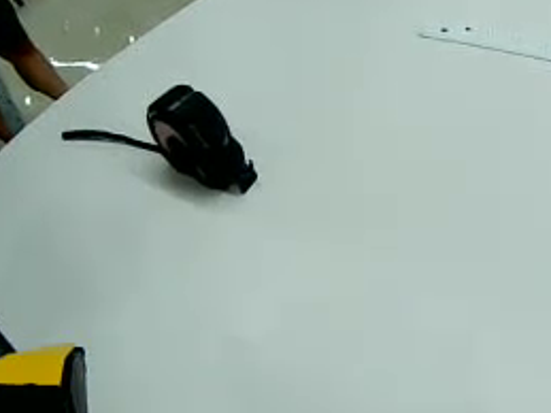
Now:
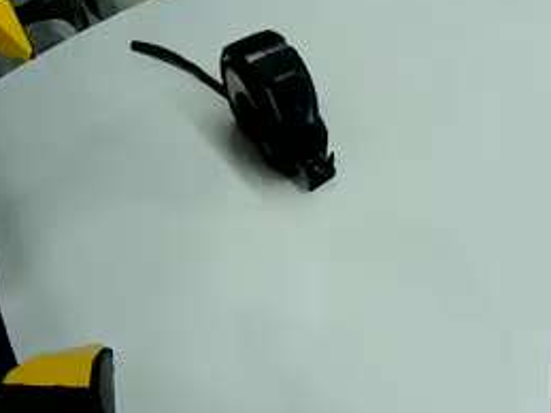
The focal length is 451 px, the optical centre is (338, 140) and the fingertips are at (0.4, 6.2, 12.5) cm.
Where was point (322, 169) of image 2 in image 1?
[246, 174]
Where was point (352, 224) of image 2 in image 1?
[287, 219]
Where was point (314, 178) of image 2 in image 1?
[243, 183]
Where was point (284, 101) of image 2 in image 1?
[205, 132]
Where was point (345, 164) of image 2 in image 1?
[264, 171]
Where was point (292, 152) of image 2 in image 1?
[222, 169]
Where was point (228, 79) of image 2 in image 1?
[158, 130]
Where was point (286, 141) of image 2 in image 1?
[214, 162]
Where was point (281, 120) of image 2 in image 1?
[208, 147]
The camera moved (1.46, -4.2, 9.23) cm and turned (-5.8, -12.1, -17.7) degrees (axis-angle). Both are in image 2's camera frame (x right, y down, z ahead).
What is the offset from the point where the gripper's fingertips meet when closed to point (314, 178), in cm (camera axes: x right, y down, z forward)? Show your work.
In image 1: (243, 183)
Lens distortion: small
Corrected for the turn = (243, 183) rotated by (5.8, 12.1, 17.7) degrees = (337, 122)
Shift in y = 122 - 178 = -56 px
Pixels from centre = 122 - 140 = -18 px
Depth = (focal length · move down - pixels from centre · move ahead) / shift = (451 · (-4.2) - (-18) · 9.23) / (-56) = (-1894.2 - (-166.14)) / (-56) = -1728.06 / (-56) = 30.9 cm
Right of the camera = (x - centre x) · depth / focal length = (314 - 338) · 30.9 / 451 = -1.6 cm
Down from the camera = (y - centre y) · depth / focal length = (178 - 140) · 30.9 / 451 = 2.6 cm
From the fingertips = (right, down, depth) - fingertips = (-1.6, 2.6, 30.9) - (0.4, 6.2, 12.5) = (-2.0, -3.6, 18.4) cm
If I closed now, would that point be between the fingertips? no
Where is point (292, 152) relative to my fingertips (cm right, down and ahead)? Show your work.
In image 1: (222, 169)
Lens distortion: small
Corrected for the turn = (222, 169) rotated by (5.8, 12.1, 17.7) degrees = (322, 102)
Shift in y = 102 - 152 = -50 px
Pixels from centre = 102 - 140 = -38 px
Depth = (focal length · move down - pixels from centre · move ahead) / shift = (451 · (-4.2) - (-38) · 9.23) / (-50) = (-1894.2 - (-350.74)) / (-50) = -1543.46 / (-50) = 30.9 cm
Right of the camera = (x - centre x) · depth / focal length = (292 - 338) · 30.9 / 451 = -3.2 cm
Down from the camera = (y - centre y) · depth / focal length = (152 - 140) · 30.9 / 451 = 0.8 cm
From the fingertips = (right, down, depth) - fingertips = (-3.2, 0.8, 30.9) - (0.4, 6.2, 12.5) = (-3.6, -5.4, 18.4) cm
If I closed now, would that point be between the fingertips? no
